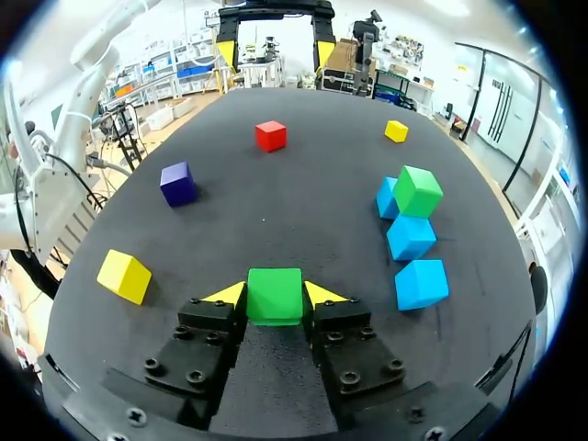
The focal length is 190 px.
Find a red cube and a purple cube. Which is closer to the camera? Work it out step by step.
Red cube: pixel (270, 133), depth: about 22.8 cm
Purple cube: pixel (176, 184), depth: about 16.5 cm
Comparison: 16.5 < 22.8
Closer to the camera: purple cube
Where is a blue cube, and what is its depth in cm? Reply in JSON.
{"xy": [421, 284], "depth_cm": 9.7}
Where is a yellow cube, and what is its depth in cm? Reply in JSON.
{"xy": [123, 275], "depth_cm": 9.6}
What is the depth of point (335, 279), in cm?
13.3
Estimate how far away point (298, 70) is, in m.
3.06
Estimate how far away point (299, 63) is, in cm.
296.5
